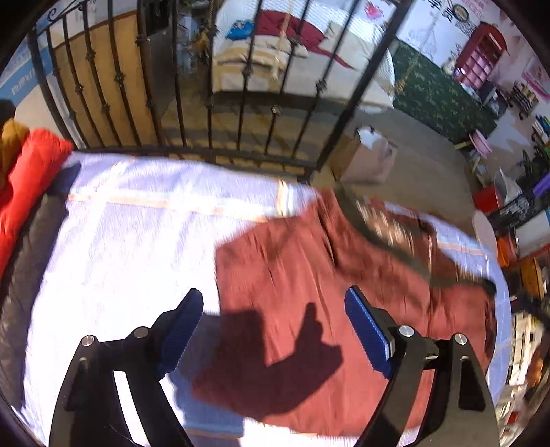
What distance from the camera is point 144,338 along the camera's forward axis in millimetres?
65

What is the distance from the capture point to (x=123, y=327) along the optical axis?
21.2 centimetres

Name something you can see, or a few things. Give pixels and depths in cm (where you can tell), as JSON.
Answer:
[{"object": "bed", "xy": [138, 241], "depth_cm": 26.3}, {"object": "iron rail", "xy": [247, 72], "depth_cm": 49.3}, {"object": "jacket", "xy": [340, 291]}, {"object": "paper bag", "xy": [371, 162], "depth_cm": 86.8}]

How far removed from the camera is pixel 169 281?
24.4cm

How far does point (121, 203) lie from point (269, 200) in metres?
0.25

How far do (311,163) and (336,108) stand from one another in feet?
2.64

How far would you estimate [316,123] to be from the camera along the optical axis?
1232 mm

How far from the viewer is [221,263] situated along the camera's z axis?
240mm

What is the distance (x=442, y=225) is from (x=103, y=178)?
75.5 cm

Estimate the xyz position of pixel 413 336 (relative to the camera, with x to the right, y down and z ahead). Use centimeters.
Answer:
(5.7, 4.3, 6.5)

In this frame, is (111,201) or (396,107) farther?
(396,107)

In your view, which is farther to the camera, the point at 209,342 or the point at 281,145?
the point at 281,145

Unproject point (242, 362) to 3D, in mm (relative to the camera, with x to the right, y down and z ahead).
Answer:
(-36, 144, 198)

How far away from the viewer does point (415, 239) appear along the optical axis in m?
0.31

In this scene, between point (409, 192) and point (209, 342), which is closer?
point (209, 342)

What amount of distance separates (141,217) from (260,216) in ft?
0.61

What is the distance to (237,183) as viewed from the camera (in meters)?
0.33

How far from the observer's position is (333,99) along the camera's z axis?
3.233 feet
